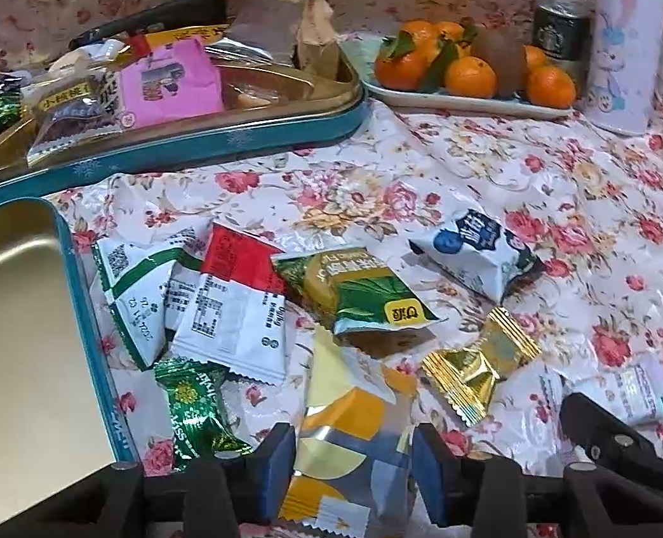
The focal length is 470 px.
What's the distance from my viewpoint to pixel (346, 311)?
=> 186 mm
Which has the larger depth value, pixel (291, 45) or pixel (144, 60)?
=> pixel (291, 45)
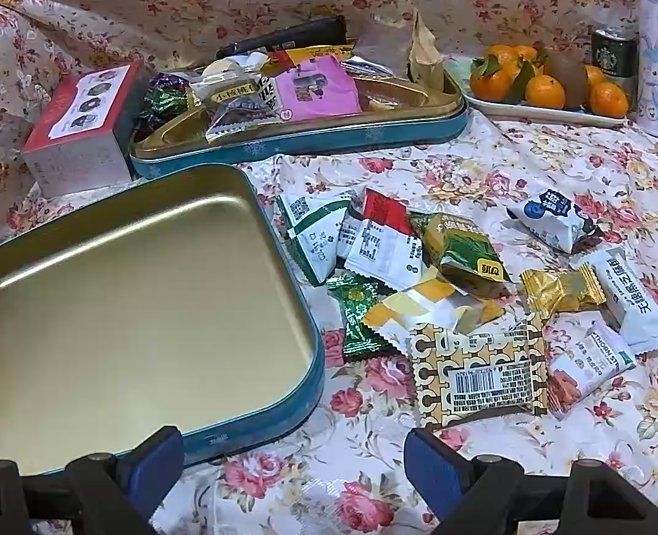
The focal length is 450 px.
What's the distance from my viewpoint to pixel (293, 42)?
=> 445 mm
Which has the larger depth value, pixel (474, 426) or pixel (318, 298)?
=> pixel (318, 298)
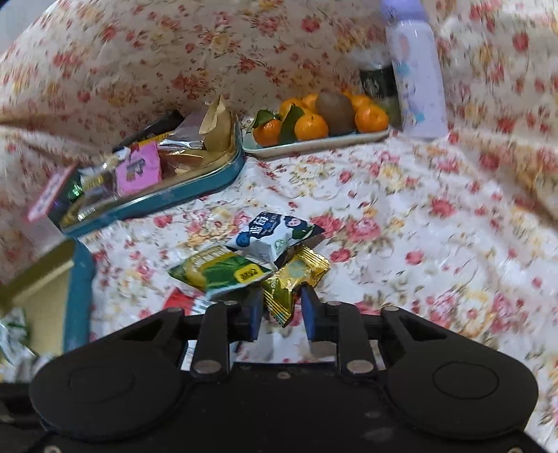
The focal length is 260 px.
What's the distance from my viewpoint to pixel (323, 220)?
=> 213 mm
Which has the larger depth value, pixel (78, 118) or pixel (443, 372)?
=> pixel (78, 118)
